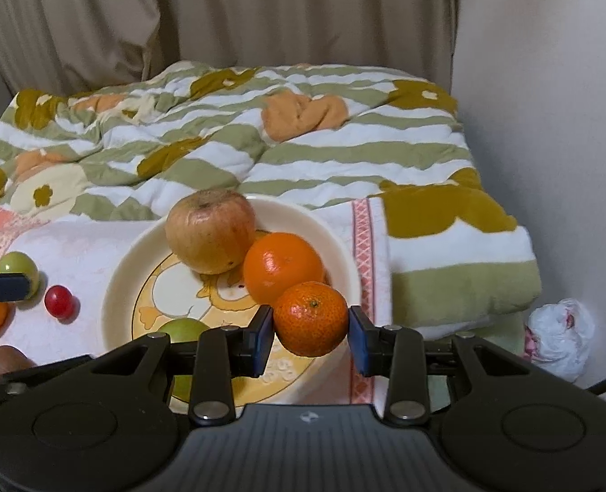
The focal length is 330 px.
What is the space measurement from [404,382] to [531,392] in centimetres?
2.9

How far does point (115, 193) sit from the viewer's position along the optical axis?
0.678 metres

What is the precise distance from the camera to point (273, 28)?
1106 millimetres

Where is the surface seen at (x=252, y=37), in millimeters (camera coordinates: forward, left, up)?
(1142, 205, 828)

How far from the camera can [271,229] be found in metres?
0.295

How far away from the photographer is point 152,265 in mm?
280

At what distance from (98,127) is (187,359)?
1.049 meters

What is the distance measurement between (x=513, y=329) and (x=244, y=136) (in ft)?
2.157

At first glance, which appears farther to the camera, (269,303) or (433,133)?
(433,133)

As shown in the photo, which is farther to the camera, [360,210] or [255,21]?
[255,21]

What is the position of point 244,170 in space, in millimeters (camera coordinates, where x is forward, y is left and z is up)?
(691, 123, 158)

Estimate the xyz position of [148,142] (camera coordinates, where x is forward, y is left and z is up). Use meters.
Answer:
(0.784, 0.406, 0.267)

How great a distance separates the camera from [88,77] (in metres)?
1.110

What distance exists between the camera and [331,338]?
132 millimetres

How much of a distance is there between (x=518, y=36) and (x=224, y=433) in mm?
906

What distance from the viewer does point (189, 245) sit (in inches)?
9.47

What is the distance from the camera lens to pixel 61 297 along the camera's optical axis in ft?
0.821

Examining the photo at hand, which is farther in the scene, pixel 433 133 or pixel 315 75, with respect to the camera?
pixel 315 75

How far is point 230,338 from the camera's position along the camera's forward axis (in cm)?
10.0

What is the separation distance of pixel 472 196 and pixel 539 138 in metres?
0.358

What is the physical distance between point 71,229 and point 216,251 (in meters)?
0.258

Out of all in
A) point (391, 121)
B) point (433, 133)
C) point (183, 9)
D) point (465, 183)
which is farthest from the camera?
point (183, 9)

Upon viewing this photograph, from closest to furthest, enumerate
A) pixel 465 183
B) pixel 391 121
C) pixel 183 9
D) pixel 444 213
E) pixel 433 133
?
pixel 444 213, pixel 465 183, pixel 433 133, pixel 391 121, pixel 183 9
